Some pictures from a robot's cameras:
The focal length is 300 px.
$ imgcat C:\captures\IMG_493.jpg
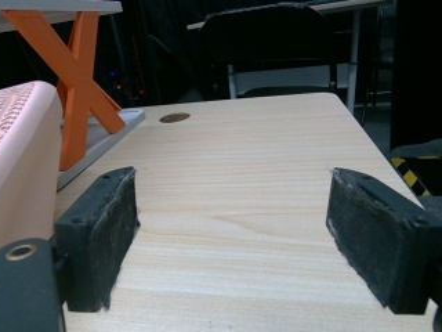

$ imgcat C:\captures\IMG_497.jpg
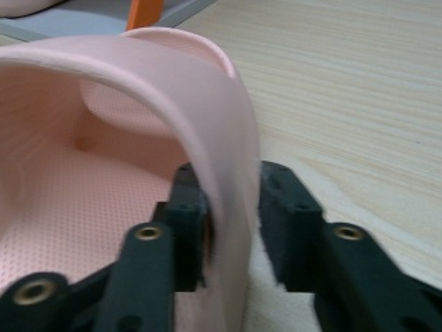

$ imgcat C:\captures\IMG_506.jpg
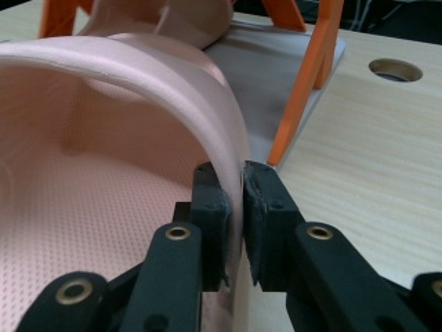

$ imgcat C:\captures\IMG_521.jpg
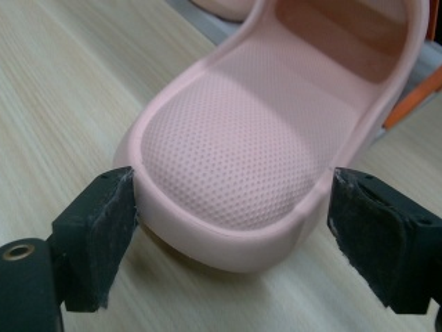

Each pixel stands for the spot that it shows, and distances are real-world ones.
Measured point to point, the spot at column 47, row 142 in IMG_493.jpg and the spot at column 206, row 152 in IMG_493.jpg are 16.7cm apart.
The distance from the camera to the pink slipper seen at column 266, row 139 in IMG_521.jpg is 11.3cm.
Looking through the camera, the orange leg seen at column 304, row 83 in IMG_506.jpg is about 18.1cm away.
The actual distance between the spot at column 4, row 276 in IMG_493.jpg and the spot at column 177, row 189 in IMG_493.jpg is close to 21.4cm.
